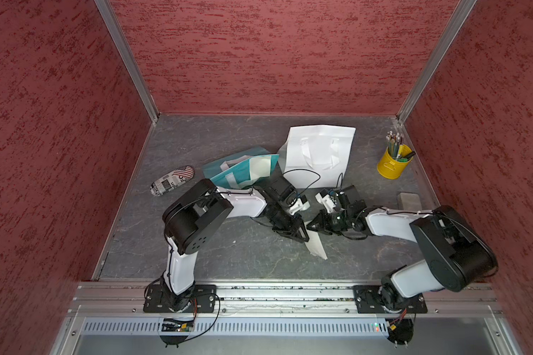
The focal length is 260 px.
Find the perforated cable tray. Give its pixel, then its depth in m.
(89, 327), 0.715 m
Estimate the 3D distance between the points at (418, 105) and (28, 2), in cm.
136.8
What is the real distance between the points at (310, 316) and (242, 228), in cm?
32.7
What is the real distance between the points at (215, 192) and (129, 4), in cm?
74.2
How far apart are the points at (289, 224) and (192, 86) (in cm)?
72.1
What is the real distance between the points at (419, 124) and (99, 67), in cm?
127.2
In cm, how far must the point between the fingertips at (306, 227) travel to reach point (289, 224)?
12.5
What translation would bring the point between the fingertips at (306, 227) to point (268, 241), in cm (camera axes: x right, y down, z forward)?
-13.1, 4.0, -2.3
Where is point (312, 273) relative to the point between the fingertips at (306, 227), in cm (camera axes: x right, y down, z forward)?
0.4, 11.4, -8.4
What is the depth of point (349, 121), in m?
1.223
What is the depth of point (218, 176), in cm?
76.1
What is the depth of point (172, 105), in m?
1.230
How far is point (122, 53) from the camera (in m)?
0.986
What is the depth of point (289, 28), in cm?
92.3
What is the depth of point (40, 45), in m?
0.637
